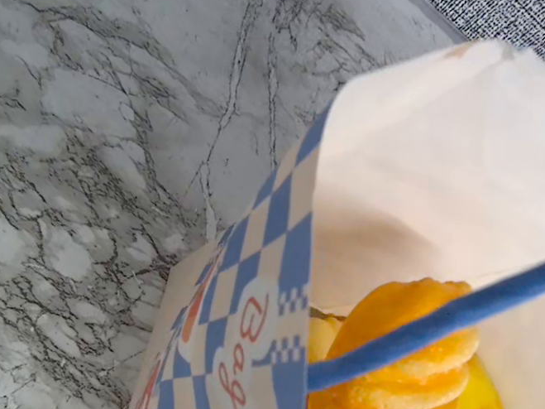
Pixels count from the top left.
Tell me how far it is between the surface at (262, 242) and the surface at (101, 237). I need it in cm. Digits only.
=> 25.6
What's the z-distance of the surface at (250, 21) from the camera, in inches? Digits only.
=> 17.2
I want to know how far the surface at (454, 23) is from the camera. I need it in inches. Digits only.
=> 22.3
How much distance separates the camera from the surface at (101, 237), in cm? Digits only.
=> 33.6
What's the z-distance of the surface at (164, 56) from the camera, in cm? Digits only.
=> 39.2
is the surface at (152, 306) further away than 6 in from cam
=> Yes
